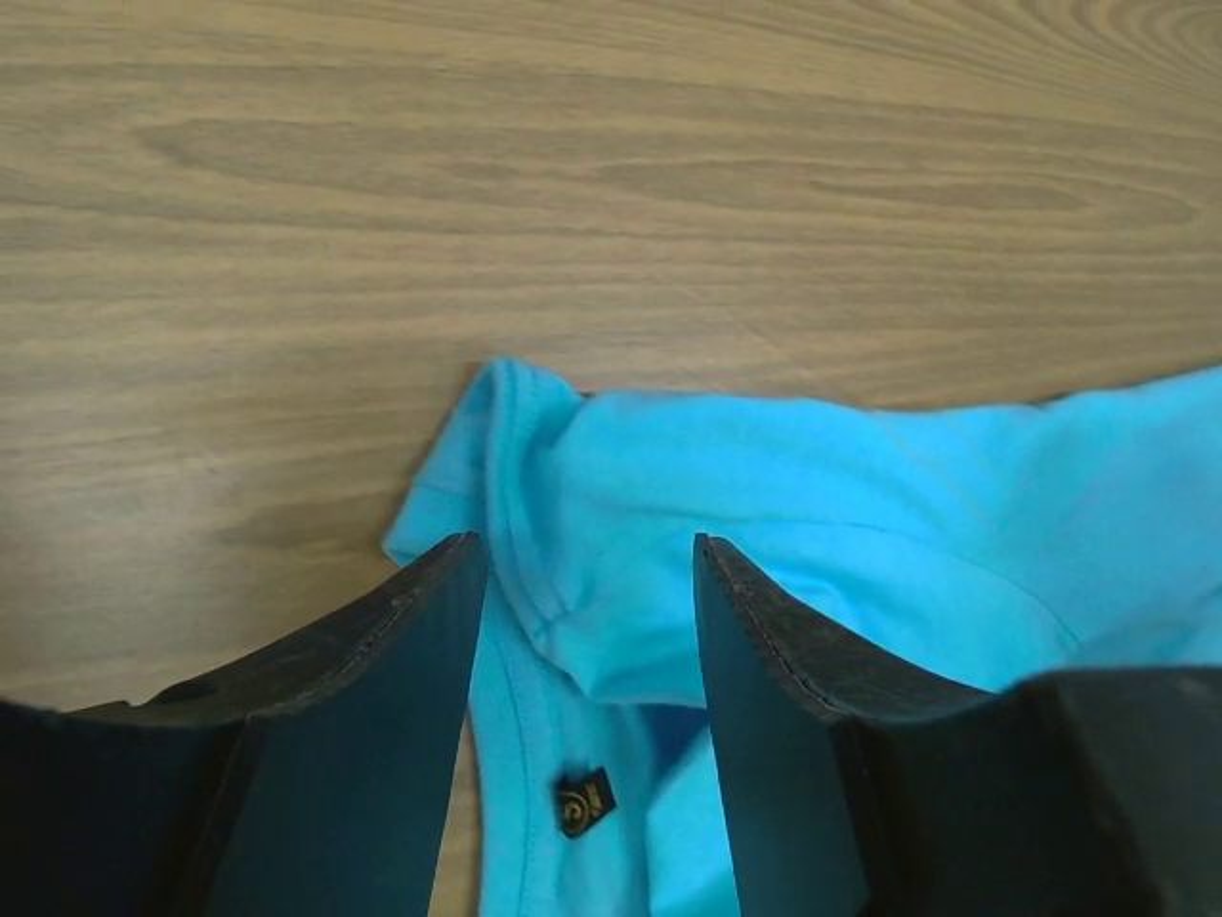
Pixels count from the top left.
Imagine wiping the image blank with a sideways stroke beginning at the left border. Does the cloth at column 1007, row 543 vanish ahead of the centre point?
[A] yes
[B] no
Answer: [B] no
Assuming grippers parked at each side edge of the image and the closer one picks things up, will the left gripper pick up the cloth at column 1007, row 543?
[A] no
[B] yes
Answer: [A] no
